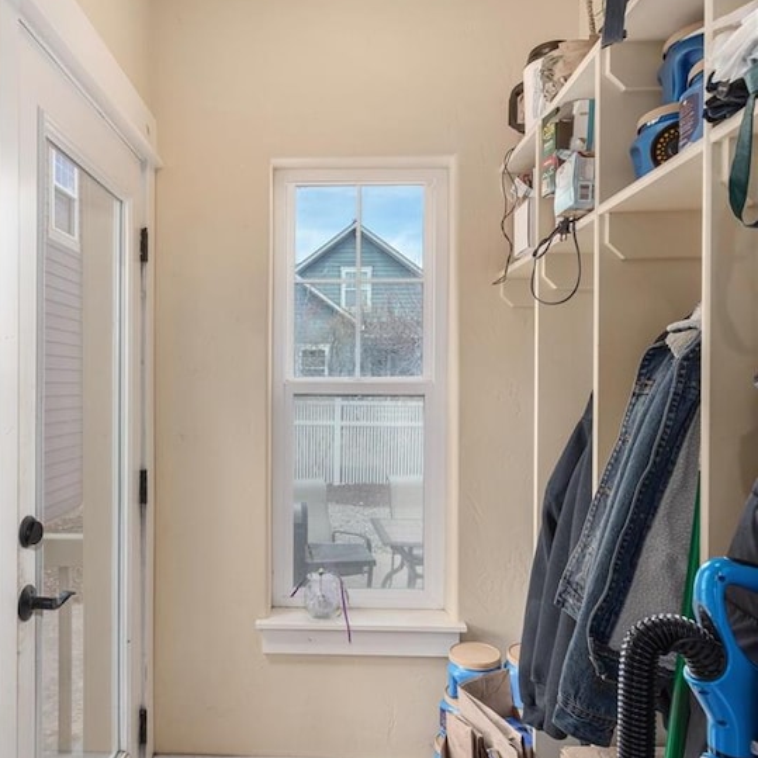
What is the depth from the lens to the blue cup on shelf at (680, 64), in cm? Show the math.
Edges: (702, 27), (663, 101)
Actual size parallel to the image plane ≈ 15.6 cm
Size in pixels = √((702 - 663)² + (101 - 27)²) = 84 px
Focal length ≈ 620 px
Distance = focal length × actual size / size in pixels = 620 × 15.6 / 84 = 115.1 cm
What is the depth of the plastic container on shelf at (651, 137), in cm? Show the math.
Edges: (674, 105), (636, 179)
Actual size parallel to the image plane ≈ 16.2 cm
Size in pixels = √((674 - 636)² + (179 - 105)²) = 83 px
Distance = focal length × actual size / size in pixels = 620 × 16.2 / 83 = 121.0 cm
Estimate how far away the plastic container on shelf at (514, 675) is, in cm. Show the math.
Edges: (513, 643), (516, 714)
Actual size parallel to the image plane ≈ 21.3 cm
Size in pixels = √((516 - 513)² + (714 - 643)²) = 71 px
Distance = focal length × actual size / size in pixels = 620 × 21.3 / 71 = 186.0 cm
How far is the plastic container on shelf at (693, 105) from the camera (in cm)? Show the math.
Edges: (692, 67), (692, 144)
Actual size parallel to the image plane ≈ 13.1 cm
Size in pixels = 144 - 67 = 77 px
Distance = focal length × actual size / size in pixels = 620 × 13.1 / 77 = 105.5 cm
